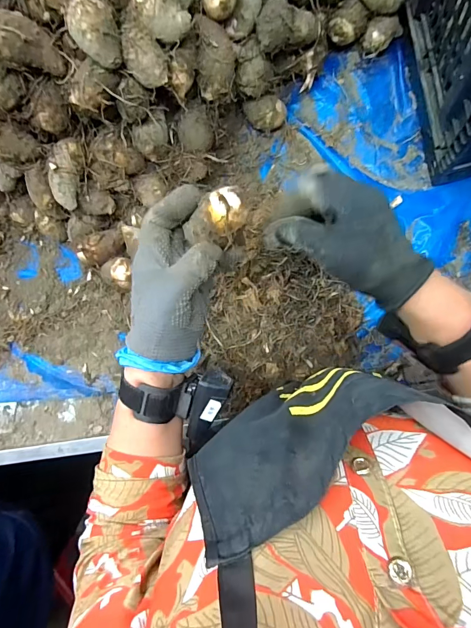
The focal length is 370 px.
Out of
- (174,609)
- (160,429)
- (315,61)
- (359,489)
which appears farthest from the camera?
(315,61)

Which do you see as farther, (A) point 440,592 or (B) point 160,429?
(B) point 160,429

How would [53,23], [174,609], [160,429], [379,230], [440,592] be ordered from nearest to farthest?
[440,592], [174,609], [379,230], [160,429], [53,23]

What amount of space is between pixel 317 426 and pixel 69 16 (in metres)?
0.415

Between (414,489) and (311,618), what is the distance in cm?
9.1

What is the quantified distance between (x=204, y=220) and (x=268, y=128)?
0.292 meters

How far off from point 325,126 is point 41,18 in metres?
0.349

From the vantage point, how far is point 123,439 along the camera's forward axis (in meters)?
0.324

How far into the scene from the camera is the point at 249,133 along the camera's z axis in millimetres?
519

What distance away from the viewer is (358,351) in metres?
0.483

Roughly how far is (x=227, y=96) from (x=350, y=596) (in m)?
0.474

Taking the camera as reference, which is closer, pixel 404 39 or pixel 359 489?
pixel 359 489

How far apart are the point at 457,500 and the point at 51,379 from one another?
0.506 m

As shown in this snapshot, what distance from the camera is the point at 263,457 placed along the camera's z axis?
0.832ft

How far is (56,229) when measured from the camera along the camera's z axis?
509 millimetres

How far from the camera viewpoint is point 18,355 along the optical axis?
0.528m

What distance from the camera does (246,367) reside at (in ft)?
1.530

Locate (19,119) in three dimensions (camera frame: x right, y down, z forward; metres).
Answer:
(-0.236, -0.212, 0.401)

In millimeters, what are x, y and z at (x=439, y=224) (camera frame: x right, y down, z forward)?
(268, -118, 489)

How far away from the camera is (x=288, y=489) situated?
22.5cm

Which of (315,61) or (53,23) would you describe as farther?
(315,61)

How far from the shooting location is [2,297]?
53.8 cm

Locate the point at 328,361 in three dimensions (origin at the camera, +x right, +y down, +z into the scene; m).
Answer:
(0.121, 0.063, 0.477)
